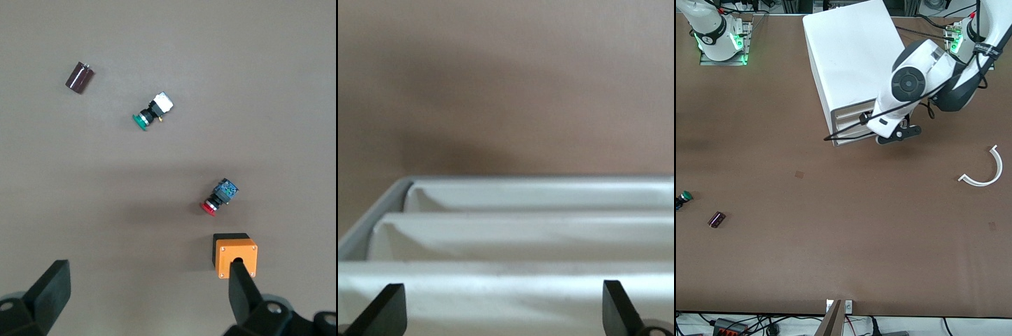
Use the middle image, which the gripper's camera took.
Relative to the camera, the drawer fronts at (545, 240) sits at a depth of 0.25 m.
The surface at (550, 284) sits 0.18 m from the camera.
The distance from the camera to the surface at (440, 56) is 0.29 m.
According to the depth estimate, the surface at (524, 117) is 0.31 m from the camera.
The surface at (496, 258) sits 0.26 m from the camera.
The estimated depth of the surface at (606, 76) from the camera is 0.28 m.
